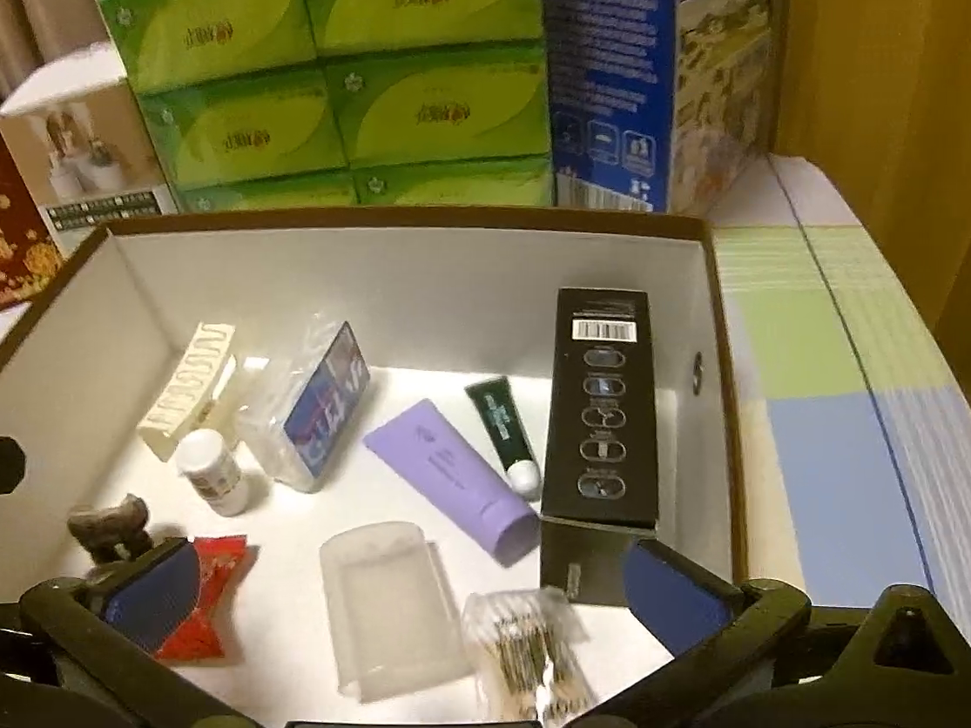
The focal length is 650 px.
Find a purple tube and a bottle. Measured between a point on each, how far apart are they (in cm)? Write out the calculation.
Purple tube: pixel (416, 444), depth ≈ 34.2 cm
Bottle: pixel (204, 455), depth ≈ 31.4 cm
Difference in the image plane ≈ 10.7 cm
Depth difference = 34.2 - 31.4 = 2.8 cm
Total distance = sqrt(difference in the image plane^2 + depth difference^2) = sqrt(10.7^2 + 2.8^2) = 11.1 cm
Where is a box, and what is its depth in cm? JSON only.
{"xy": [475, 102], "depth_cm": 36.9}
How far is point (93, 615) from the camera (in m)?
0.079
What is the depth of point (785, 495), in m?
0.298
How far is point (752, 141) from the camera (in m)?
0.487
